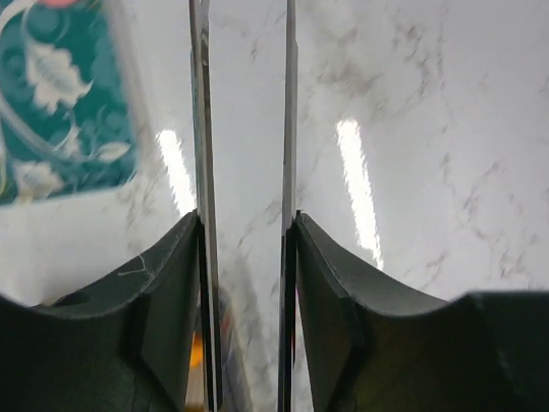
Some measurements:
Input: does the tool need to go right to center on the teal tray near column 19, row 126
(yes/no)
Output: no
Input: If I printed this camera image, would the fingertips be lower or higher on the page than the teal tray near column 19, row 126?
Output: lower
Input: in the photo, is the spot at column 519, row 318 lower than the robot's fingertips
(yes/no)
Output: yes
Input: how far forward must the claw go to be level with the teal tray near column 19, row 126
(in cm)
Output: 13.4
